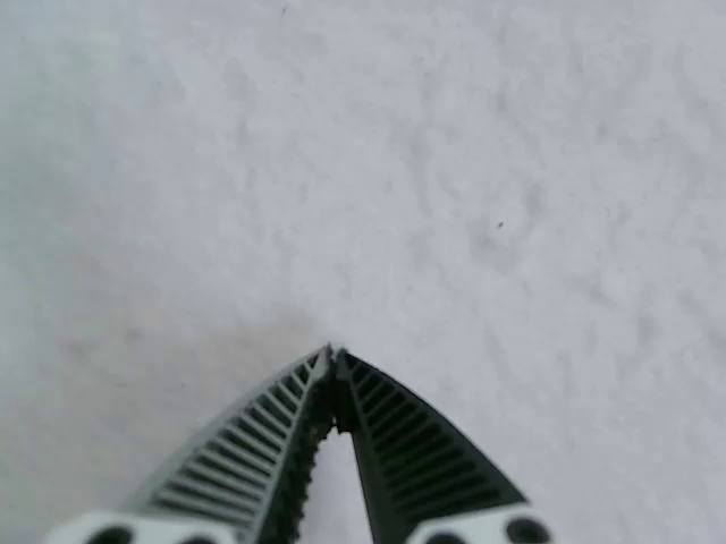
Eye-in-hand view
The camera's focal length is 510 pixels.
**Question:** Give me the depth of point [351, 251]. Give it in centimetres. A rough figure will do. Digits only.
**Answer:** 17

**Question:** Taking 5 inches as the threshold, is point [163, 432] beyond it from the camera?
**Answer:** yes

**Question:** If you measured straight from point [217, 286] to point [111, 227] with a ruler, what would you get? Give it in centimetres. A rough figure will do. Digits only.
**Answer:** 4

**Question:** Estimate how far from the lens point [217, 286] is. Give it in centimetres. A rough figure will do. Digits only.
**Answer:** 17

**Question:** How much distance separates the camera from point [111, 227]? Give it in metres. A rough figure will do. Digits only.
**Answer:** 0.17

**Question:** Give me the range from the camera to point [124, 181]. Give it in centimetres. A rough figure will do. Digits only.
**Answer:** 17

